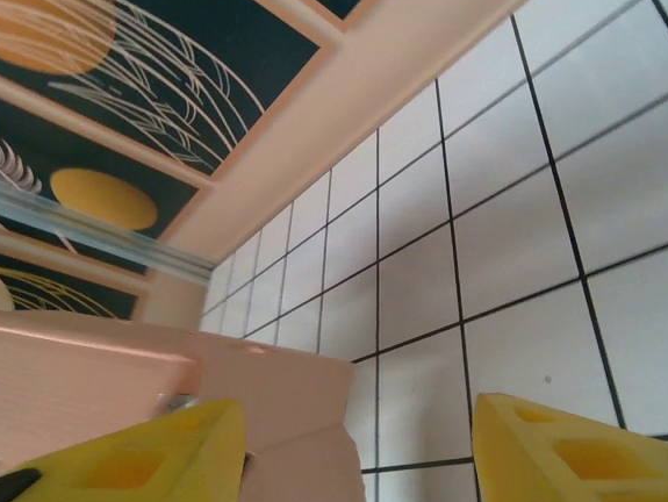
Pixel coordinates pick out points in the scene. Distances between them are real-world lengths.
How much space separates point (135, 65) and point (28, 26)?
119 mm

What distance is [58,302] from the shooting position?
81.8 cm

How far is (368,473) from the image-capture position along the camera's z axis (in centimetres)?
38.3

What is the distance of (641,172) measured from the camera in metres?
0.28

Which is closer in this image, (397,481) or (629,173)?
(629,173)

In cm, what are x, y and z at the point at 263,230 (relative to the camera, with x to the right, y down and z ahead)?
(-12.0, -3.5, 78.6)

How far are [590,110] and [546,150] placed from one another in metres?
0.04

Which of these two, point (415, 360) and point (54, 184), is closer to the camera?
point (415, 360)

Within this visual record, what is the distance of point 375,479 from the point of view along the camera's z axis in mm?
374

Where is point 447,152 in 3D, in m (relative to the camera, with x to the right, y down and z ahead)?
(0.113, -0.097, 0.452)

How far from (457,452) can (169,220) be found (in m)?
0.70

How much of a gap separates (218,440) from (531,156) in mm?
352

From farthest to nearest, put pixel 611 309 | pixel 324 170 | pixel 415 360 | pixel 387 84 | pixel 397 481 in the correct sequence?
pixel 324 170 > pixel 387 84 > pixel 415 360 > pixel 397 481 > pixel 611 309

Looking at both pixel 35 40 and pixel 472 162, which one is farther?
pixel 35 40

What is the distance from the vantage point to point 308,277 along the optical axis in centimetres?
59.3

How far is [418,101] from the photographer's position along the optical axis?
53.1 cm

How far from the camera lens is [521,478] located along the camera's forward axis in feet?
0.22

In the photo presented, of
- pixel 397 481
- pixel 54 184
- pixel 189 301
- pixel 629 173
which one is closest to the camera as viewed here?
pixel 629 173

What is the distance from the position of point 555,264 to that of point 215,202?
2.036 ft

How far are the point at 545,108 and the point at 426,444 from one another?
0.931ft

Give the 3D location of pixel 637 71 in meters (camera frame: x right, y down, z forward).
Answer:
(0.212, -0.126, 0.312)

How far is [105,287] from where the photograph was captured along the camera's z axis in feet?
2.87

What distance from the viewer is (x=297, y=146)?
0.68 meters
